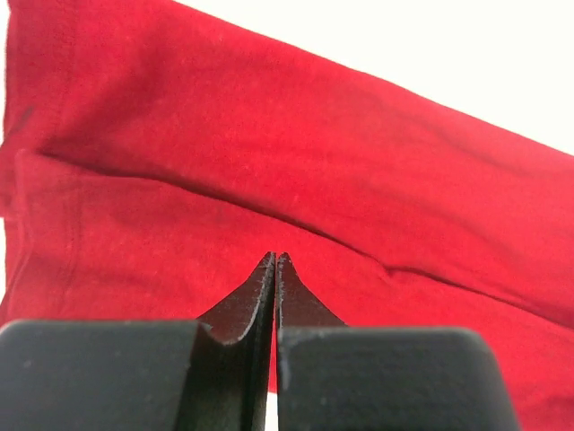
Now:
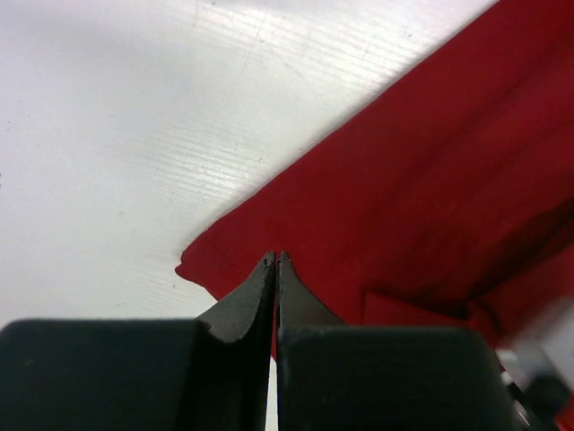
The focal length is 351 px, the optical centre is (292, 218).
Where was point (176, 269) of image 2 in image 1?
out of view
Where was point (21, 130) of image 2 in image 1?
out of view
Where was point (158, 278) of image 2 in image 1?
out of view
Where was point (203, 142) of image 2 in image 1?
out of view
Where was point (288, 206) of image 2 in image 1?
hidden
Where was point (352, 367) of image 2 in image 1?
on the gripper
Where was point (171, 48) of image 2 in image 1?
out of view
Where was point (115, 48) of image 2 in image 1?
out of view
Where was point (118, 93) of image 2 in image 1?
out of view
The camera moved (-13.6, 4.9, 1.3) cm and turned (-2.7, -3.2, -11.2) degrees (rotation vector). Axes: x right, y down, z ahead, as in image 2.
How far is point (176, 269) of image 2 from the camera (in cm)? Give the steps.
Match in image 1: out of view, so can't triangulate
Depth ≈ 23.5 cm
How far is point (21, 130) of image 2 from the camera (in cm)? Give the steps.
Match in image 1: out of view, so can't triangulate
Depth ≈ 20.7 cm
